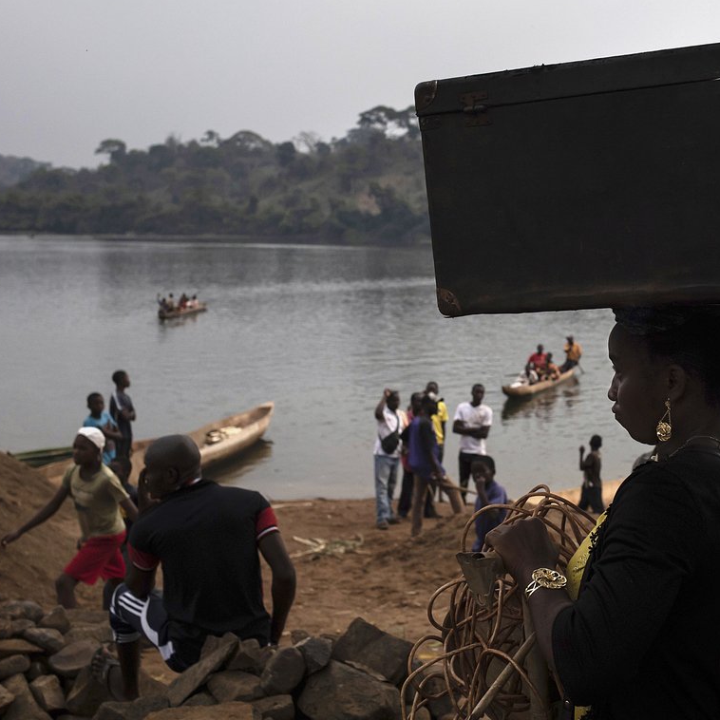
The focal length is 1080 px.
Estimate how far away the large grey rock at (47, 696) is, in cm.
531.2
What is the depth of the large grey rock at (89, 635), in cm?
590.6
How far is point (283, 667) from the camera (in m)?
4.344
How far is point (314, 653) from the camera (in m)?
4.461
